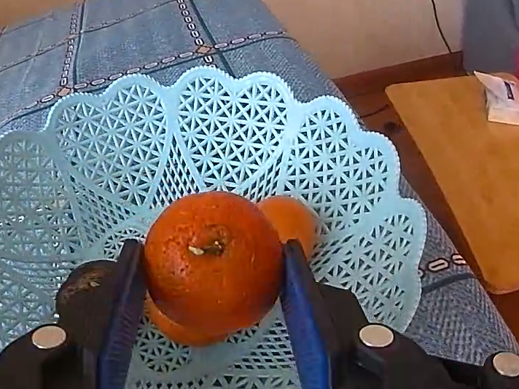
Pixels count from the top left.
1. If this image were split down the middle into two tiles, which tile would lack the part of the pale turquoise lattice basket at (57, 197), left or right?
right
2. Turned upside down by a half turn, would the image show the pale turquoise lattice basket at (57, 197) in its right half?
yes
